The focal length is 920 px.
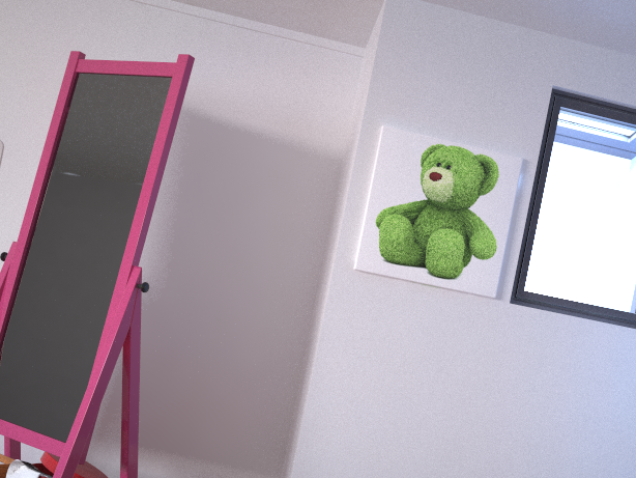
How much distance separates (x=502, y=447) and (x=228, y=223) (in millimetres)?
1162

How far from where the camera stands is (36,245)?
2.75 m

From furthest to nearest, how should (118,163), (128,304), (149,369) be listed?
(149,369), (118,163), (128,304)

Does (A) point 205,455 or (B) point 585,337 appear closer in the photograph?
(B) point 585,337

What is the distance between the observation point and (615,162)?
9.61 ft

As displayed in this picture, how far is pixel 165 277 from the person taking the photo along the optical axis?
3.08m

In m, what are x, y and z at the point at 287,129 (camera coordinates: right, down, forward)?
(-0.10, -0.37, 3.14)

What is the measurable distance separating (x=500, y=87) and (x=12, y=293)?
1586mm

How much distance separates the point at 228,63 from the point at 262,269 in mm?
689

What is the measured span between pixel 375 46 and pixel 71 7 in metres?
1.01

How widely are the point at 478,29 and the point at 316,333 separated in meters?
1.06

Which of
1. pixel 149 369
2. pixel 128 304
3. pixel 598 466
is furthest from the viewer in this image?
pixel 149 369

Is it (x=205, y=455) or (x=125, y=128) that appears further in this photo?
(x=205, y=455)

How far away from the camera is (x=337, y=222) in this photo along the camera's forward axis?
2.93 metres

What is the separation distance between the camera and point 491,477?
278 cm

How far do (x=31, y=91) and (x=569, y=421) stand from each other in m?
2.02

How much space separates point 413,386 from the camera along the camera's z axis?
9.10 ft

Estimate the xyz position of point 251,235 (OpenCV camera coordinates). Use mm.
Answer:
(-223, -9, 3115)

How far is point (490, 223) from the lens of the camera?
2802 mm

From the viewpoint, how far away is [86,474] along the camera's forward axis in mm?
2620

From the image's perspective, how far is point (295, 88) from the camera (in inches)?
124

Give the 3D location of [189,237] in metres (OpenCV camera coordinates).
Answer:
(-0.43, 0.00, 3.10)
